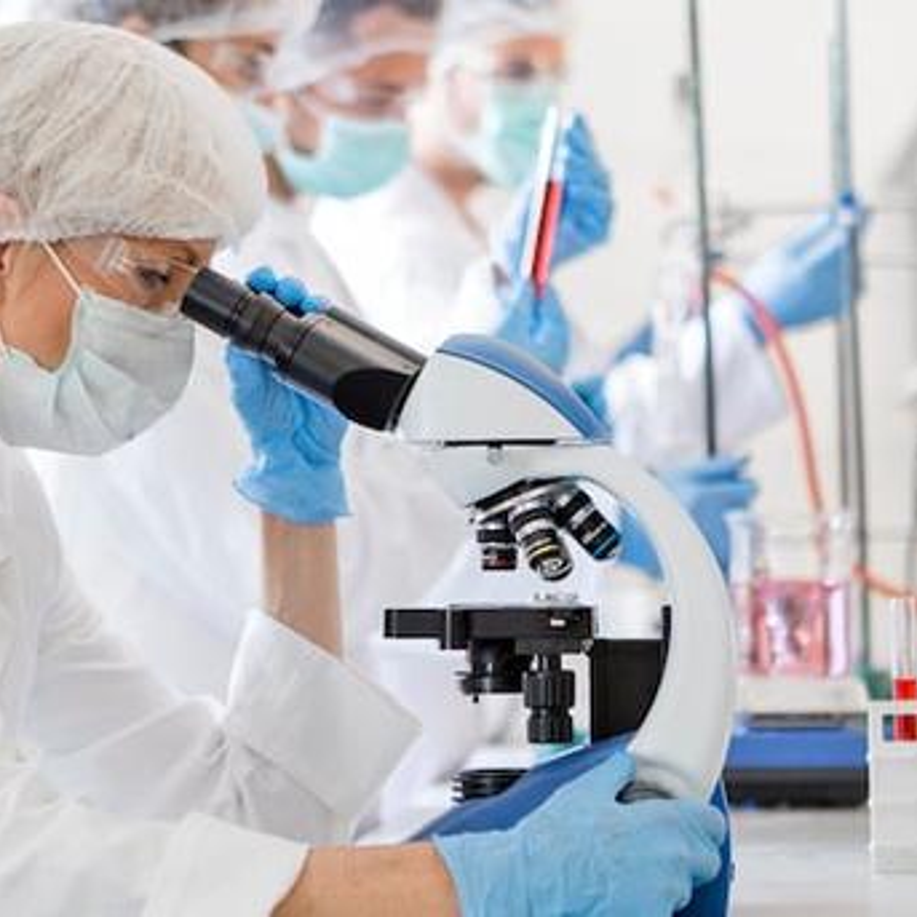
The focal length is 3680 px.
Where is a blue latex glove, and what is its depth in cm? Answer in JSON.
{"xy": [287, 426], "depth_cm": 244.5}
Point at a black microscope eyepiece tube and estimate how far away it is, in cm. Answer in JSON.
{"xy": [311, 348], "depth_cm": 203.6}
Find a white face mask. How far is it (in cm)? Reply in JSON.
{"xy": [92, 375], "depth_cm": 221.4}
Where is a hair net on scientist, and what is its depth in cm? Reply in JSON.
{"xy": [52, 151], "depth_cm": 215.9}
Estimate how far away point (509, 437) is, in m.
1.947
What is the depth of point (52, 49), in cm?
216.4
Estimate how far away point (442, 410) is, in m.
1.953
